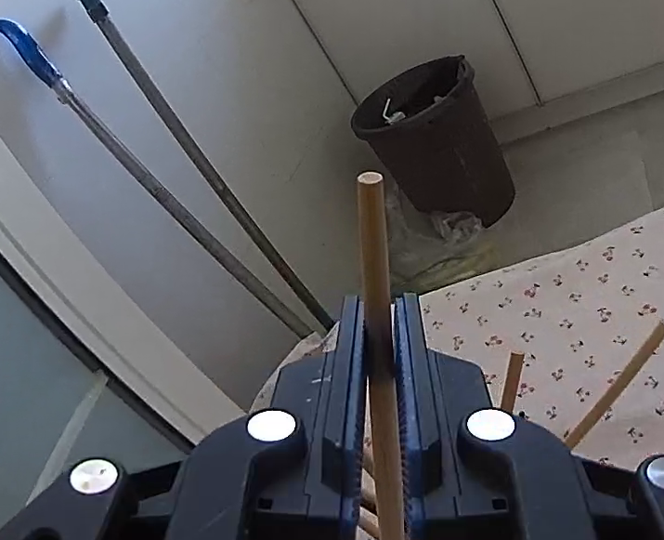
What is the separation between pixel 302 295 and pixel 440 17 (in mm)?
652

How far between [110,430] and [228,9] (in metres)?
0.783

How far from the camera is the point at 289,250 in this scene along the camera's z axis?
99.3cm

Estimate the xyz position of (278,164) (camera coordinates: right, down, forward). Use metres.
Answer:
(-0.098, -0.188, 1.022)

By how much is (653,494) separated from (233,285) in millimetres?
810

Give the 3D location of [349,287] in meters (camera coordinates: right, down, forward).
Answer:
(0.034, 0.034, 1.112)

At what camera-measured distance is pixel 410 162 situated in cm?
103.8

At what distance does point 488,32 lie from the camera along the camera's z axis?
3.537 ft

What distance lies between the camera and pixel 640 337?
442 millimetres

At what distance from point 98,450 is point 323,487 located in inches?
20.01

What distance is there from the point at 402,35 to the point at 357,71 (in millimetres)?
143

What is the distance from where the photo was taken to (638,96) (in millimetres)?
1078

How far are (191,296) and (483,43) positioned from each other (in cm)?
78.7

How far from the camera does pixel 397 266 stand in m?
1.122

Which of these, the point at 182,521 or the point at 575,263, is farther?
the point at 575,263

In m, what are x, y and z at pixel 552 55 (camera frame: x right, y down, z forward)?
(0.460, -0.440, 1.072)

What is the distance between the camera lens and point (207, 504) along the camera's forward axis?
7.3cm

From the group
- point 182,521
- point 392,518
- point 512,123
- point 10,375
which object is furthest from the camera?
point 512,123

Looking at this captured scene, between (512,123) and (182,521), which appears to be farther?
(512,123)

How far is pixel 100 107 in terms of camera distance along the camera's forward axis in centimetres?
71.0

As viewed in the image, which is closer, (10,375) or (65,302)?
(10,375)

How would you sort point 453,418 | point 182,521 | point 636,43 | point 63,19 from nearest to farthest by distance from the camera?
1. point 182,521
2. point 453,418
3. point 63,19
4. point 636,43

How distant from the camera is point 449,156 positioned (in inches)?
39.69
